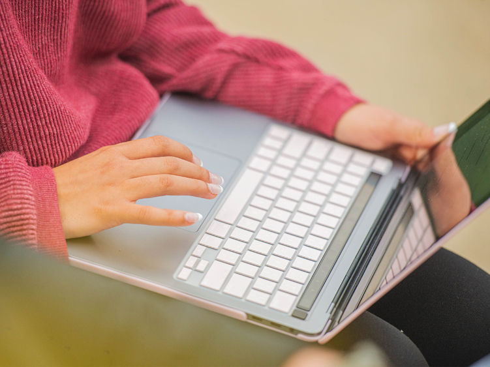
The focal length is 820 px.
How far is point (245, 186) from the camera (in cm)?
84.9
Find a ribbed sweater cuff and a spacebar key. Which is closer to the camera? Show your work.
Ribbed sweater cuff: at (47, 213), depth ≈ 75.4 cm
Spacebar key: at (239, 196), depth ≈ 83.8 cm
Depths: 75.4 < 83.8
Closer to the camera: ribbed sweater cuff
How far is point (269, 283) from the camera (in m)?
0.764
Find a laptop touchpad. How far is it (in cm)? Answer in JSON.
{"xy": [198, 203], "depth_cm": 82.4}
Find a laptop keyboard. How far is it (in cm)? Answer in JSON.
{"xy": [279, 218], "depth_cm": 82.3}
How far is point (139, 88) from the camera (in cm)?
91.7
